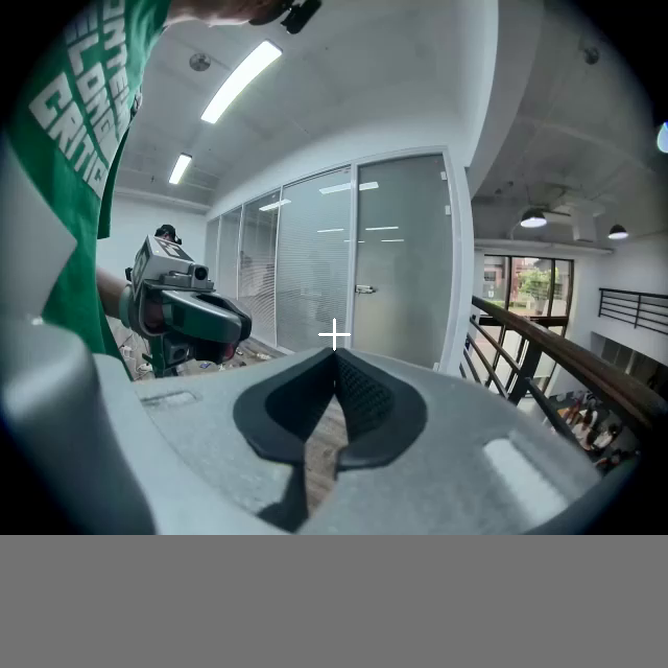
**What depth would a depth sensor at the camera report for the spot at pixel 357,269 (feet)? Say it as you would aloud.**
Five feet

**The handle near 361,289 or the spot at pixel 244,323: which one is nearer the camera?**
The spot at pixel 244,323

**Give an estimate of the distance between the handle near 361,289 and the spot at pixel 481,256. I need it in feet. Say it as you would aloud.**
Thirteen feet

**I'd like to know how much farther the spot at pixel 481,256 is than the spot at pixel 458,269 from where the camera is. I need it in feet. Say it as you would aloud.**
Seven feet

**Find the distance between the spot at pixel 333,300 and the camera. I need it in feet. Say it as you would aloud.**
Five feet

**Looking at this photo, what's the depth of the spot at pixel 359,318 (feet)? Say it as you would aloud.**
Five feet

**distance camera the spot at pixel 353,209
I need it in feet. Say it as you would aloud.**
Five feet

